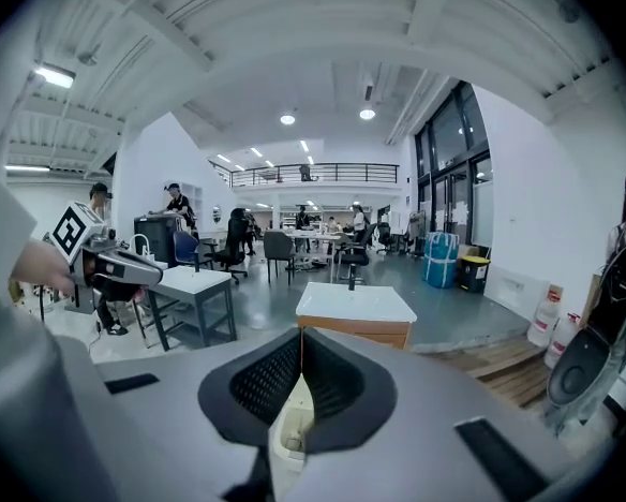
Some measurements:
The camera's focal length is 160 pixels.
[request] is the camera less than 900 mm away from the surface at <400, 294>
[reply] Nope
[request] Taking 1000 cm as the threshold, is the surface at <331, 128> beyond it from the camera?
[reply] Nope
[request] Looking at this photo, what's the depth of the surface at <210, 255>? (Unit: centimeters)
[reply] Looks like 224.3 cm.
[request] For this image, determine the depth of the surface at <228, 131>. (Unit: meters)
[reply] 5.471 m or so.
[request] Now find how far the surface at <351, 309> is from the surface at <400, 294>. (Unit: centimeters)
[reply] Looks like 178.3 cm.
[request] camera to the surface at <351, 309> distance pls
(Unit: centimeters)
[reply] The surface at <351, 309> sits about 81.8 cm away.
